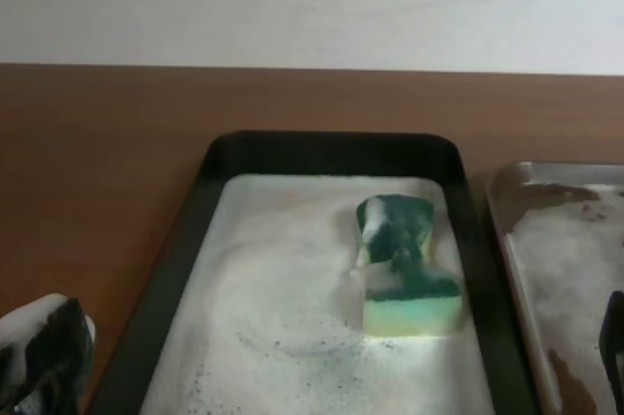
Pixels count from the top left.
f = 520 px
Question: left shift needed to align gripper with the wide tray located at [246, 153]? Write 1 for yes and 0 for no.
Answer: 1

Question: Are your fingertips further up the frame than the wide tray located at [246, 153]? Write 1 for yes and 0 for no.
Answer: 0

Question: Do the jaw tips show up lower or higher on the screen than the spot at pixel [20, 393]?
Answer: higher

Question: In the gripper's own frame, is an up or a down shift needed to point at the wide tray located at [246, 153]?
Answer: down

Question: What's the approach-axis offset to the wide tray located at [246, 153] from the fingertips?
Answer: around 301 millimeters

